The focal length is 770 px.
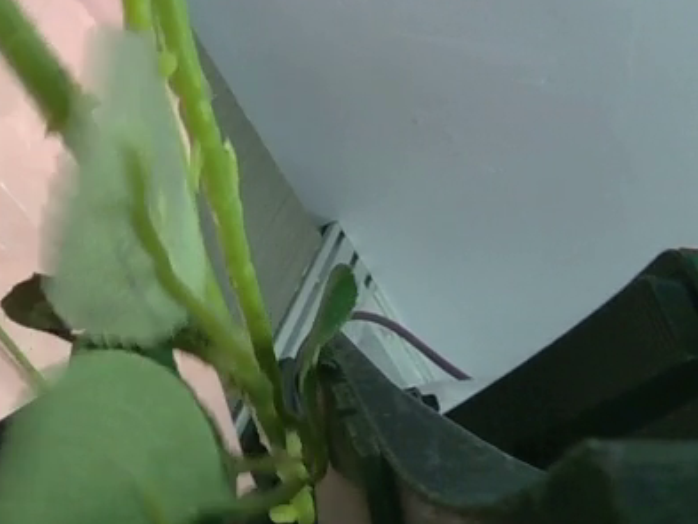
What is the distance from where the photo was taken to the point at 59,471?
0.246 ft

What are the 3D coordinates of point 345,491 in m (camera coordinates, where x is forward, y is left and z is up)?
(0.104, 0.001, -0.030)

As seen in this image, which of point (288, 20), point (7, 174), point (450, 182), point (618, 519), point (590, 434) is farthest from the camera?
point (450, 182)

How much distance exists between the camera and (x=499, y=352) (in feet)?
2.833

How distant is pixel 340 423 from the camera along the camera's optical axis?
0.347ft

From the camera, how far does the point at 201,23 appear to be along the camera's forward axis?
28.14 inches

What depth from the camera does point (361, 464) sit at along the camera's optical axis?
3.51 inches

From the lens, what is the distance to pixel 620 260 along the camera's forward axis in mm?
775

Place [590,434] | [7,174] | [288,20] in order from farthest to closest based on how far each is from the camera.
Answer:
[288,20] → [7,174] → [590,434]

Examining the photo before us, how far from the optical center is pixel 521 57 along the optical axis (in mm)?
689

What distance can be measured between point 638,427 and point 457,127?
58.2 cm

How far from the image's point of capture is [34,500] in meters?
0.065

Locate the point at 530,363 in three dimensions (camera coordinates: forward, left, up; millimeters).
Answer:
(189, -42, -24)

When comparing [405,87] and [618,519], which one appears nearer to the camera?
[618,519]

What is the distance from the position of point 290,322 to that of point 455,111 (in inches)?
9.74

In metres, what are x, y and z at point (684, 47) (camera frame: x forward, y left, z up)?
(0.658, -0.269, 0.175)

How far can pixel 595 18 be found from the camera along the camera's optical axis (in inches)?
26.00

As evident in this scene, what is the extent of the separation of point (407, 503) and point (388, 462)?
1.3cm

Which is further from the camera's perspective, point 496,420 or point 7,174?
point 7,174

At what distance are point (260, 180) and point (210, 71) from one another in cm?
11.4

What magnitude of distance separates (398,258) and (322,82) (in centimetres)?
20.6

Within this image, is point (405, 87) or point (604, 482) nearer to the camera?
point (604, 482)
